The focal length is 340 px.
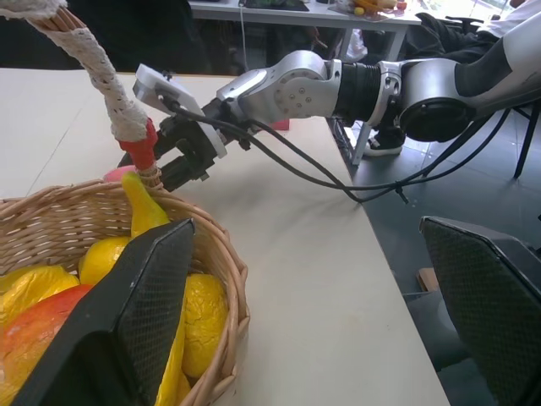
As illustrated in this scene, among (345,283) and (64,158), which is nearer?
(345,283)

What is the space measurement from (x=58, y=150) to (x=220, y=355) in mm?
402

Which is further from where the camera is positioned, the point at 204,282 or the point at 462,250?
the point at 204,282

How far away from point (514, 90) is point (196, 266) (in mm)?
306

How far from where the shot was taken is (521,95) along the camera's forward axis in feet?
0.917

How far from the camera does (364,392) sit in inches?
9.84

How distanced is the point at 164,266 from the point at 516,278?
2.88 inches

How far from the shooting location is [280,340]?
0.896 feet

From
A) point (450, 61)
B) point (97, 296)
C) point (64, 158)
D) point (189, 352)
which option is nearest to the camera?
point (97, 296)

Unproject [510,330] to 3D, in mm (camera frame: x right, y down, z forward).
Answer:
(48, 25, 65)

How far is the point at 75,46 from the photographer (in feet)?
0.519

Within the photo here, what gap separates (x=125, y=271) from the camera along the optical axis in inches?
2.65

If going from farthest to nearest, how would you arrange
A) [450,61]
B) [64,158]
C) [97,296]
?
1. [64,158]
2. [450,61]
3. [97,296]

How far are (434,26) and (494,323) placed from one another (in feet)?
4.291

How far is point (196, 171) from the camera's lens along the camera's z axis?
34.1 centimetres

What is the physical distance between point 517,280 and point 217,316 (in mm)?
189

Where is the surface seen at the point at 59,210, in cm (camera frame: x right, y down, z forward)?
(-16.2, 0.5, 25.4)

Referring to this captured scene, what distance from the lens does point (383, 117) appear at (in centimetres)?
33.8

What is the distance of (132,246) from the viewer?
0.253 ft

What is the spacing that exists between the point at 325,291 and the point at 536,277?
0.846 ft

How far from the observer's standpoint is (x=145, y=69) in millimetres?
270

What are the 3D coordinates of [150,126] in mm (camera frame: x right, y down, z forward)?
(-79, -51, 219)

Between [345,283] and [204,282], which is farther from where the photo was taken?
[345,283]
